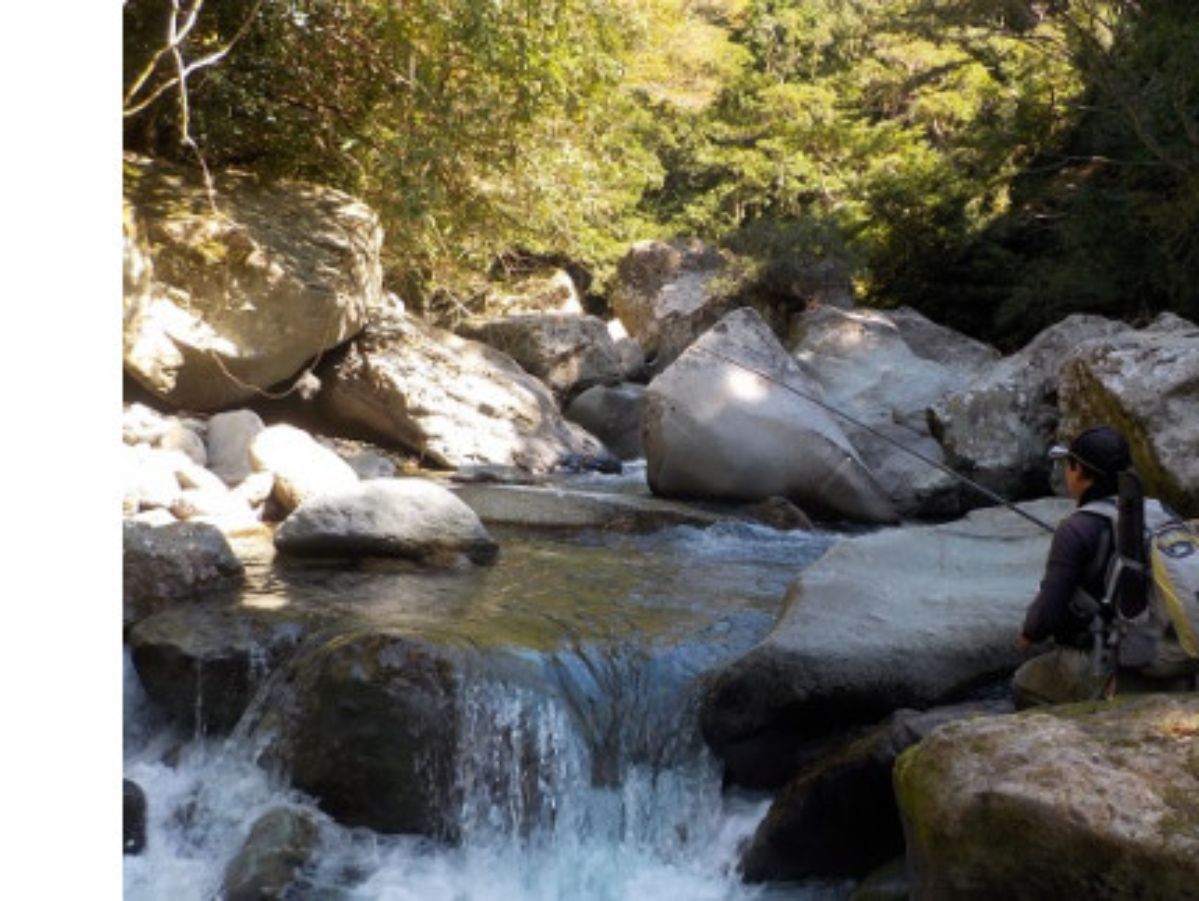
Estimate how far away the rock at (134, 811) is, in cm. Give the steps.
Opposite edges: (134, 781), (134, 854)
Real size ≈ 26.6 cm
Apparent size = 854 - 781 = 73 px
Focal length ≈ 1230 px
Distance = focal length * real size / apparent size = 1230 * 26.6 / 73 = 448.2 cm
